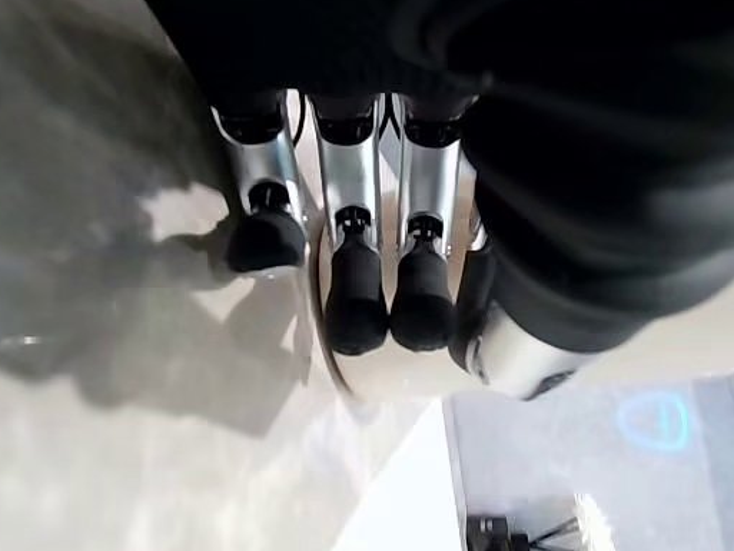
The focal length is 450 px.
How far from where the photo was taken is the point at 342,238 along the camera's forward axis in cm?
15.1

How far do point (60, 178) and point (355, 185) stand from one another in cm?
7.6

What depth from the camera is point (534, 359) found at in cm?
9.6

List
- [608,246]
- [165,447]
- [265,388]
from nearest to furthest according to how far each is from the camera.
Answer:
[608,246]
[165,447]
[265,388]

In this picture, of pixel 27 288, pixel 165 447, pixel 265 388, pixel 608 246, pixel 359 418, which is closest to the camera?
pixel 608 246

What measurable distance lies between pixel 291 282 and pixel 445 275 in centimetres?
6.1

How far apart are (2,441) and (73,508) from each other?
1.8 centimetres

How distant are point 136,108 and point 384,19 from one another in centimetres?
7.2

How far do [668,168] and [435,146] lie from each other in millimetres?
78

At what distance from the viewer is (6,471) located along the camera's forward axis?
2.95 inches

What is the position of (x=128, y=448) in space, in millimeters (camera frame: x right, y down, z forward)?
(-49, 36, 94)

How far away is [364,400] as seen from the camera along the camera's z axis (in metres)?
0.21

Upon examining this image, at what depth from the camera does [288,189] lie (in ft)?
0.44

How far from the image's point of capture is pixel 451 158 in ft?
0.41

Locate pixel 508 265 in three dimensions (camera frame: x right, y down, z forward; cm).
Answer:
(2.6, -0.2, 7.9)

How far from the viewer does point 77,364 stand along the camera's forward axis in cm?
8.7

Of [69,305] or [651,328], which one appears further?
[651,328]

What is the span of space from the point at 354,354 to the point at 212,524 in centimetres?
5.7

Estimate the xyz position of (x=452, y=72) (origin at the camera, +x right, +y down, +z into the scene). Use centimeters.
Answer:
(1.2, -2.9, 6.3)

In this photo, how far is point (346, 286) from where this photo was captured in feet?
0.45

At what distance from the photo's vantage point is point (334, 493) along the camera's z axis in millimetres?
185

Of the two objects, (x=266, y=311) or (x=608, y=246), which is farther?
(x=266, y=311)

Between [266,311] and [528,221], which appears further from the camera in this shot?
[266,311]
